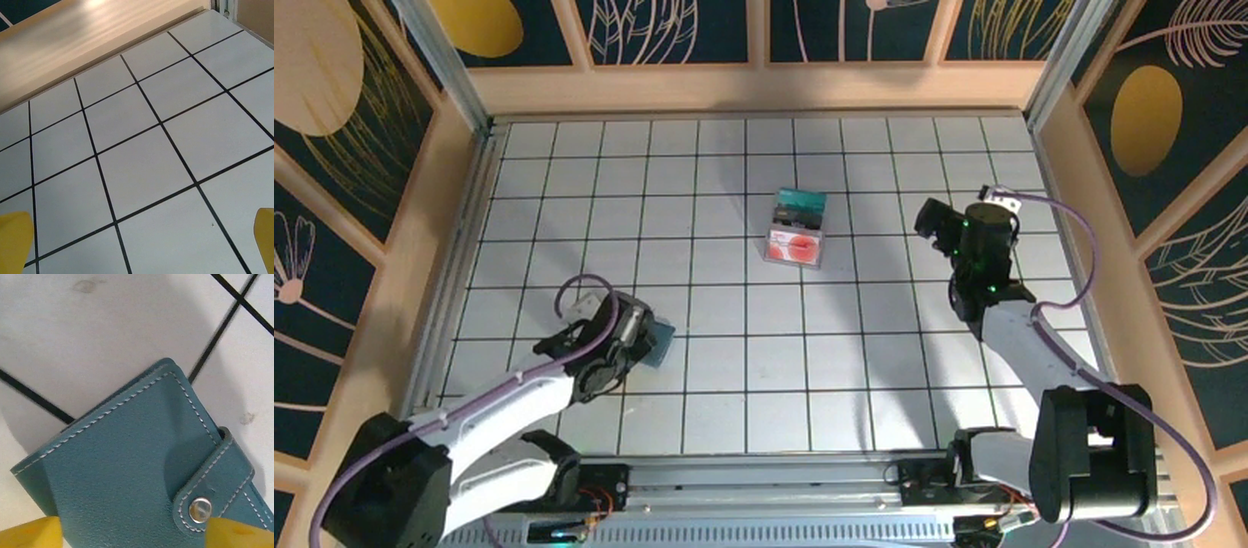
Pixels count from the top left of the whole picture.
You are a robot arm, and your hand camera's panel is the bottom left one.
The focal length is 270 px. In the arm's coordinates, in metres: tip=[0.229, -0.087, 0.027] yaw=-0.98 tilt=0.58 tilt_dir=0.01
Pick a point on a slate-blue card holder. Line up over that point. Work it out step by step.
Slate-blue card holder: at (130, 452)
Going straight down, the gripper lands at: (124, 522)
Offset right in the image ≈ 0.003 m
Offset up in the image ≈ 0.027 m
Image right, in the arm's axes = (cos(yaw), sin(yaw)) = (cos(-0.98), sin(-0.98)) = (0.557, -0.830)
Image up, in the arm's axes = (-sin(yaw), cos(yaw)) = (0.830, 0.557)
Move = offset right × image right + offset up × image up = 0.003 × (0.557, -0.830) + 0.027 × (0.830, 0.557) = (0.024, 0.013) m
Target = tip + move = (0.229, -0.087) + (0.024, 0.013) = (0.253, -0.074) m
Length of the move = √(0.024² + 0.013²) = 0.027 m
Lined up already (within 0.02 m)? 0.027 ≥ 0.02, so no
